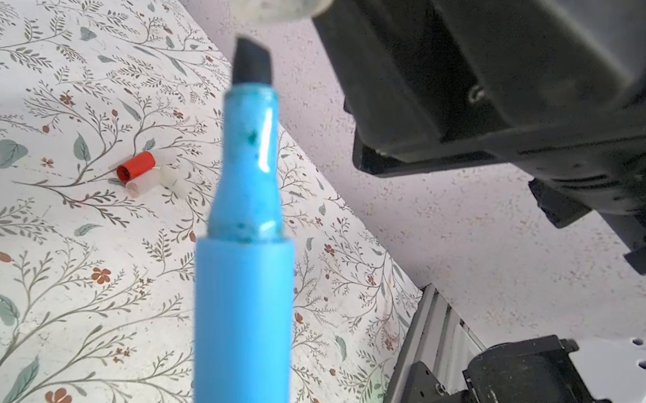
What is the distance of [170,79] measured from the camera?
0.486 m

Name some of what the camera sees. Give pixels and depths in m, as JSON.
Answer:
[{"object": "blue pen", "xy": [240, 355], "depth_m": 0.050}, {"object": "red cap", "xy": [137, 168], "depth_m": 0.319}]

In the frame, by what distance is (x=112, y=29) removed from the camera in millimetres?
461

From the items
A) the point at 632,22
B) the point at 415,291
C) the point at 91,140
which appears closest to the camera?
the point at 632,22

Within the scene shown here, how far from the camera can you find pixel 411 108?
100 mm

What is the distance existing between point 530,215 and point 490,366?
0.329 m

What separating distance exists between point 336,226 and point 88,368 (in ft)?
1.304

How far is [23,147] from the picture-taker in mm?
260

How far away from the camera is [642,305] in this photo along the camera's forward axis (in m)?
0.595

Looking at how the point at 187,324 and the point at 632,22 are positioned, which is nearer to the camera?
the point at 632,22

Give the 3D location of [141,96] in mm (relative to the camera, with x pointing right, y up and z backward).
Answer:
(-211, 114, -415)

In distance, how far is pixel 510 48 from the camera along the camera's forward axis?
0.080 meters

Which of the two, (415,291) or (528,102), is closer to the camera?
(528,102)

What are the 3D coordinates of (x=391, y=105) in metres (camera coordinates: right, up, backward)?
(0.015, 0.021, -0.101)

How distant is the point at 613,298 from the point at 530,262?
0.102 metres

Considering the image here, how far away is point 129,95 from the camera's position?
400 mm

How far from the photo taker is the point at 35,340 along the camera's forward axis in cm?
18.7

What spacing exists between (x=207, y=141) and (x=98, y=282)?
0.253 m
